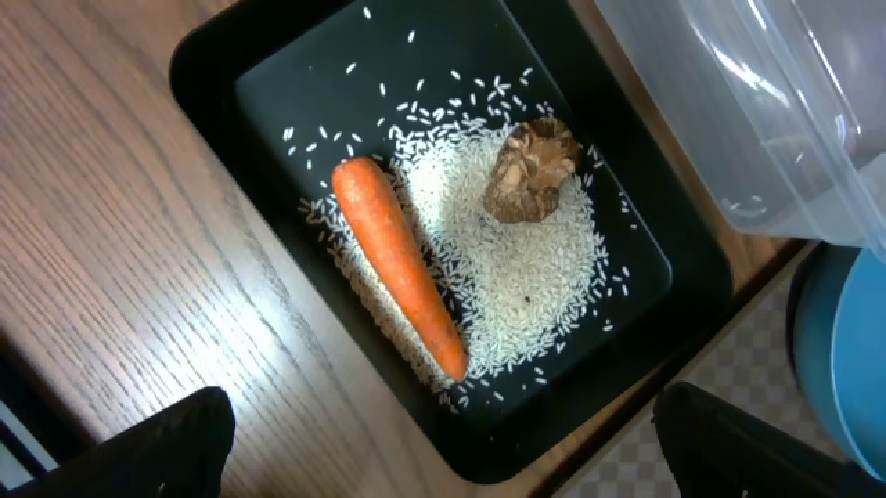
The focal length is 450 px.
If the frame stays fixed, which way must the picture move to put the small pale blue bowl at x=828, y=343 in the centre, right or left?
left
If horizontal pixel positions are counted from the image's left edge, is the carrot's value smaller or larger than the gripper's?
smaller
